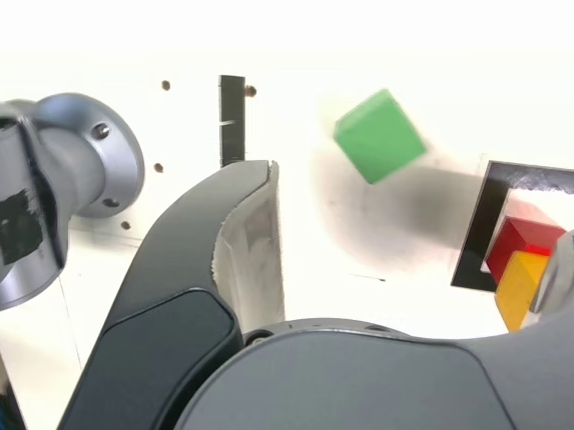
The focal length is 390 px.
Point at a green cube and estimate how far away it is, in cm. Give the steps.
Position in the image: (375, 135)
Opposite edges: (349, 156), (407, 118)
Span in pixels = √((407 - 349)² + (156 - 118)²) = 69 px
Actual span ≈ 4.0 cm
Depth = focal length · actual span / span in pixels = 390 · 4.0 / 69 = 22.6 cm
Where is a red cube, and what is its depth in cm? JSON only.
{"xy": [520, 235], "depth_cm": 25.7}
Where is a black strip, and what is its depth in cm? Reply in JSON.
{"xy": [230, 85], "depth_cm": 27.7}
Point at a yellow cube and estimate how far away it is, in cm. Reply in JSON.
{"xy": [527, 266], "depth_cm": 23.7}
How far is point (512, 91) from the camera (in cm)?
24.4
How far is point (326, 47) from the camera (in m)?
0.254
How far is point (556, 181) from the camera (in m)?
0.262
